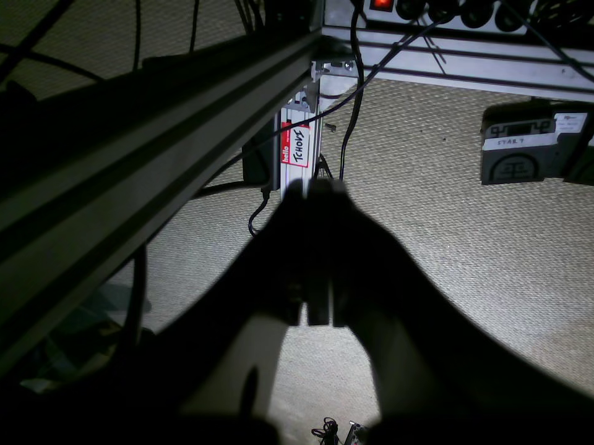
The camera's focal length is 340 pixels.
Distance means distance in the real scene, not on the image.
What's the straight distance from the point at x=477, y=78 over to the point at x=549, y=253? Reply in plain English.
The point at x=477, y=78 and the point at x=549, y=253 are 38.6 centimetres apart.
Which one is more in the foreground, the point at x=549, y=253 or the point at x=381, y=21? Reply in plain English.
Measured from the camera, the closer of the point at x=549, y=253 and the point at x=381, y=21 is the point at x=381, y=21.
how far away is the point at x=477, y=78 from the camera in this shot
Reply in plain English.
The image puts the point at x=477, y=78 at a depth of 43.4 centimetres.
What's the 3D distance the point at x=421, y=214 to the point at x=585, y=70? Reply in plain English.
The actual distance between the point at x=421, y=214 and the point at x=585, y=70 is close to 32.5 centimetres.
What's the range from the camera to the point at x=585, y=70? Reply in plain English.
The point at x=585, y=70 lies at roughly 39.4 centimetres from the camera.
